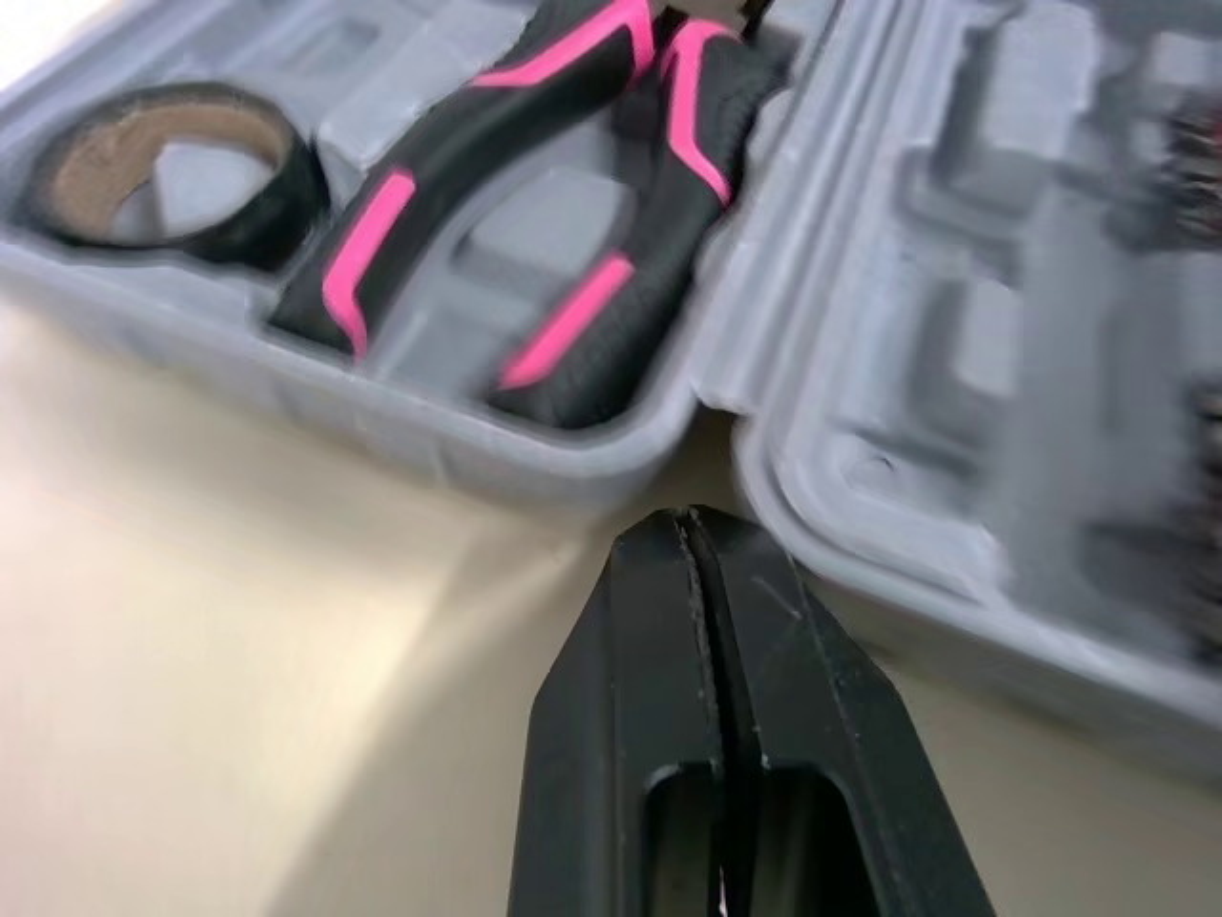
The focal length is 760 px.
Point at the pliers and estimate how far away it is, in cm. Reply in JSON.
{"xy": [583, 48], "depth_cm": 13.3}
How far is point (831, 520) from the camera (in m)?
0.084
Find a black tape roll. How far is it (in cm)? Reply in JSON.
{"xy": [90, 167], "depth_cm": 12.3}
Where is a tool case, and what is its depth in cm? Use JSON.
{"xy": [951, 362], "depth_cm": 11.5}
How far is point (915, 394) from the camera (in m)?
0.112
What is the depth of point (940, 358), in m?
0.115
